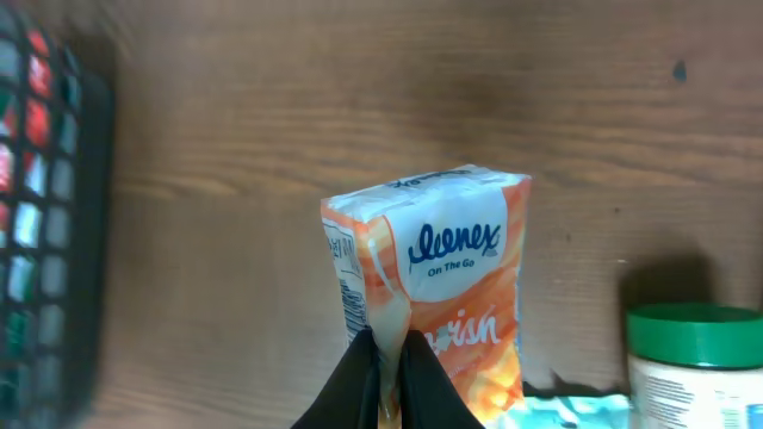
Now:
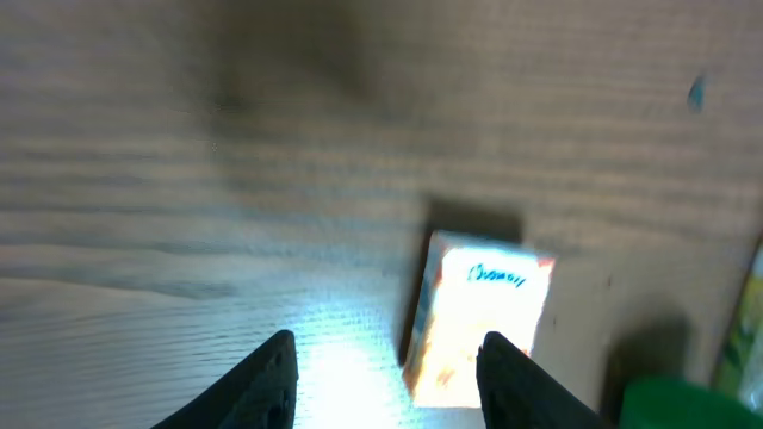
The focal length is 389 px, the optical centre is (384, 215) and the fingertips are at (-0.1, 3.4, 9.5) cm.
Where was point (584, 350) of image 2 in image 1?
[598, 268]
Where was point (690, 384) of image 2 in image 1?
[722, 307]
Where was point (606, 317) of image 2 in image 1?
[617, 243]
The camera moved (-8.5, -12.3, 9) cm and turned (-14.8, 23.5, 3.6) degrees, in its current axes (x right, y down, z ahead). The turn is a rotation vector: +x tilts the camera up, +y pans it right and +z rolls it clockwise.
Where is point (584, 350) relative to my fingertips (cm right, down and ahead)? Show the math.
Match in image 1: (598, 268)
Lens distortion: small
Corrected for the turn = (598, 268) rotated by (14.8, -23.5, -3.6) degrees = (419, 158)
Parallax in y = 158 - 350 = -192 px
Pixels from centre = 158 - 215 = -57 px
Depth = (focal length * move down - pixels from centre * move ahead) / parallax = (389 * (-12.3) - (-57) * 9) / (-192) = (-4784.7 - (-513)) / (-192) = -4271.7 / (-192) = 22.2 cm
Right of the camera = (x - centre x) * depth / focal length = (584 - 384) * 22.2 / 389 = 11.4 cm
Down from the camera = (y - centre y) * depth / focal length = (350 - 215) * 22.2 / 389 = 7.7 cm
Offset = (right, down, depth) - fingertips = (11.4, 7.7, 22.2) - (-0.1, 3.4, 9.5) = (11.5, 4.3, 12.7) cm
Is that point where the fingertips would close? no
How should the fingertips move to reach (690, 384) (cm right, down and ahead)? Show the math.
Match in image 1: (722, 307)
Lens distortion: small
Corrected for the turn = (722, 307) rotated by (14.8, -23.5, -3.6) degrees = (504, 183)
Parallax in y = 183 - 384 = -201 px
Pixels from centre = 183 - 215 = -32 px
Depth = (focal length * move down - pixels from centre * move ahead) / parallax = (389 * (-12.3) - (-32) * 9) / (-201) = (-4784.7 - (-288)) / (-201) = -4496.7 / (-201) = 22.4 cm
Right of the camera ~ 17.9 cm
Down from the camera ~ 9.9 cm
Offset = (right, down, depth) - fingertips = (17.9, 9.9, 22.4) - (-0.1, 3.4, 9.5) = (18.0, 6.5, 12.9) cm
Is that point where the fingertips would close? no
